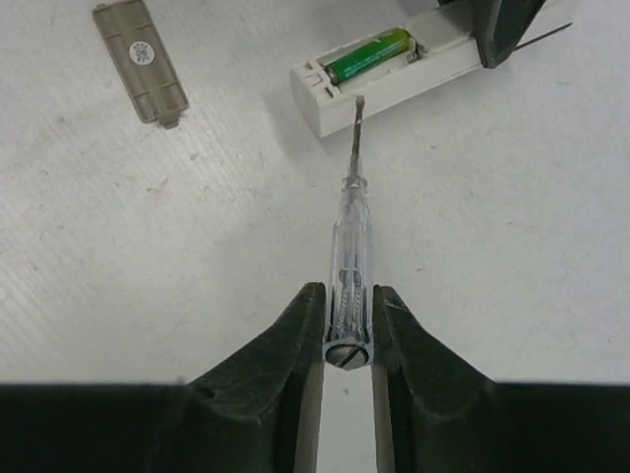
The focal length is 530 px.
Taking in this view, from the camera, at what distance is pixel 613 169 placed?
13.58 inches

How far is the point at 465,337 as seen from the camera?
31.6 centimetres

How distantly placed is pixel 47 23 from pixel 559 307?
1.075ft

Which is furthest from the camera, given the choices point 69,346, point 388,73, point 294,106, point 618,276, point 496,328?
point 618,276

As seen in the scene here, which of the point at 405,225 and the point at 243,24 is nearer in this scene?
the point at 243,24

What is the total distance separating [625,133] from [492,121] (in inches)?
4.34

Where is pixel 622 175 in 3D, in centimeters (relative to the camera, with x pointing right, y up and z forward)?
(21.3, 4.2, 34.8)

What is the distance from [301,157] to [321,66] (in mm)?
60

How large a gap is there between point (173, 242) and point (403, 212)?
0.126 meters

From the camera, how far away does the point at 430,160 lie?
0.998ft

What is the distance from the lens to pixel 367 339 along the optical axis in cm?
12.5

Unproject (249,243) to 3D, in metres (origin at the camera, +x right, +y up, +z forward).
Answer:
(-0.033, -0.004, 0.276)

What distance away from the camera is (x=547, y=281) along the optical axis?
33.2 centimetres

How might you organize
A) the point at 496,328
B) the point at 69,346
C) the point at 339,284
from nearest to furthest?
the point at 339,284
the point at 69,346
the point at 496,328

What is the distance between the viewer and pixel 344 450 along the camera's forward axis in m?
0.295

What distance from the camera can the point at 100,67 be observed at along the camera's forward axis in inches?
9.93

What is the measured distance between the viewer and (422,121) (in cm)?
30.2

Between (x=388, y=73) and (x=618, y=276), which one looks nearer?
(x=388, y=73)

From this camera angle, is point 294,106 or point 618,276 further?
point 618,276

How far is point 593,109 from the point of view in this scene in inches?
13.31

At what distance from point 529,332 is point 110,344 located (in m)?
0.245

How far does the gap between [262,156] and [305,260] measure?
59mm

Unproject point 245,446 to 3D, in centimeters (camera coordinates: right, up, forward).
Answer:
(-0.6, -1.9, 4.8)
